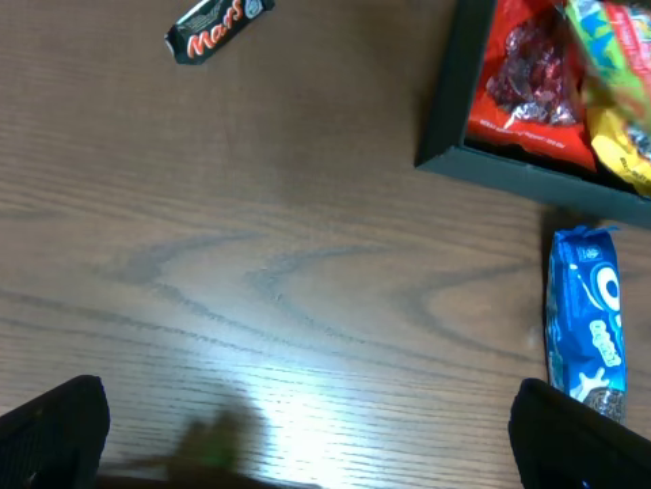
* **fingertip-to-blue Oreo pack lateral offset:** Right 0.190 meters
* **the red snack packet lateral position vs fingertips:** Right 0.147 meters
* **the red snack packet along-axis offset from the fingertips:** 0.229 meters
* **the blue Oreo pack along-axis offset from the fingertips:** 0.179 meters
